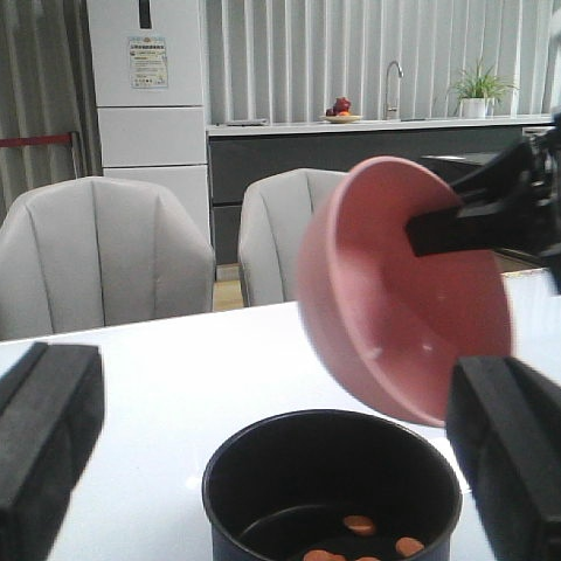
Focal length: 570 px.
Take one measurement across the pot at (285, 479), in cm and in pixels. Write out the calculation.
Actual size ≈ 16.3 cm
Edges: (202, 485), (457, 485)
Apparent size = 457 - 202 = 255 px
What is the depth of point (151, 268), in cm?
132.7
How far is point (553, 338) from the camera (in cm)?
81.0
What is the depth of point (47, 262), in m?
1.255
